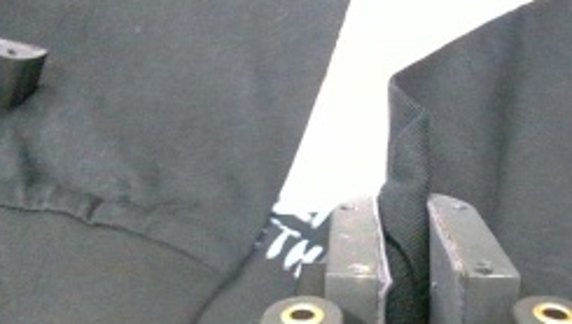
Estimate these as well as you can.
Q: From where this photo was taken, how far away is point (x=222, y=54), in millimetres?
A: Point (x=222, y=54) sits about 199 millimetres away.
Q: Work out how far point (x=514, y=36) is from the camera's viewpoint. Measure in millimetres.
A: Approximately 180 millimetres.
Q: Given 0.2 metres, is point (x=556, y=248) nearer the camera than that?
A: yes
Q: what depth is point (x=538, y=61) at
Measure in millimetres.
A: About 172 millimetres from the camera.
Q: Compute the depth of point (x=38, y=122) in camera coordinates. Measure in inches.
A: It's about 7.7 inches away.
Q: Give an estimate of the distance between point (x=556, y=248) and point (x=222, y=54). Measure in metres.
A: It comes to 0.135 metres.
